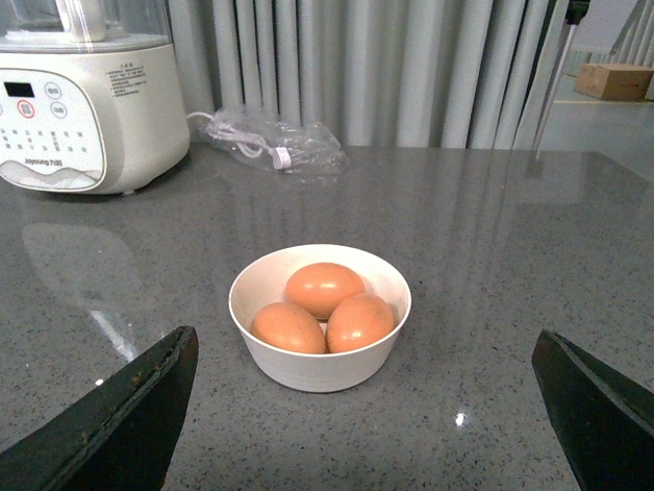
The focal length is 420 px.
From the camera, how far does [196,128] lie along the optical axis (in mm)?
702

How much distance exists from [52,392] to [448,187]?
1.597 ft

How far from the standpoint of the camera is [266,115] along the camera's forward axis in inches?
26.84

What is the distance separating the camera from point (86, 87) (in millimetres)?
427

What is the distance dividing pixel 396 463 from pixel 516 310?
0.572ft

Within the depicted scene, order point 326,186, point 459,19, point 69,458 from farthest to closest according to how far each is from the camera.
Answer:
point 459,19
point 326,186
point 69,458

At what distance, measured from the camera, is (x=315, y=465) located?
0.723ft

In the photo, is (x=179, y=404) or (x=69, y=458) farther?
(x=179, y=404)

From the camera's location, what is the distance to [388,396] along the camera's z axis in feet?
0.85

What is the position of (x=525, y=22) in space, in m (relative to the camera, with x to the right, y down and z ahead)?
(0.299, -0.336, 0.622)

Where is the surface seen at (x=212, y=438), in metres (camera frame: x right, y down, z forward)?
(-0.065, 0.110, 0.234)

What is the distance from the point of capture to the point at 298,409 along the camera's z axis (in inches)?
9.89

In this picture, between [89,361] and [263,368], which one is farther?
[89,361]

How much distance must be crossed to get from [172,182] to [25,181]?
0.545 feet

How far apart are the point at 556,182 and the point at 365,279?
0.41 m

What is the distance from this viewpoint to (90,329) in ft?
1.02

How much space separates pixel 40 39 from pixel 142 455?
0.54m

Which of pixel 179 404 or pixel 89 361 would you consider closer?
pixel 179 404

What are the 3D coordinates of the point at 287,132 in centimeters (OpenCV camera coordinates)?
(-5.9, -17.0, 62.8)

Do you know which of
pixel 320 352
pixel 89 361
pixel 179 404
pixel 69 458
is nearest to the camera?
pixel 69 458

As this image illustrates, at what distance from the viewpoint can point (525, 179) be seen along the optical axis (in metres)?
0.59

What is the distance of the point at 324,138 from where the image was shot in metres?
0.62

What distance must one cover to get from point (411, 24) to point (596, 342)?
0.54 metres
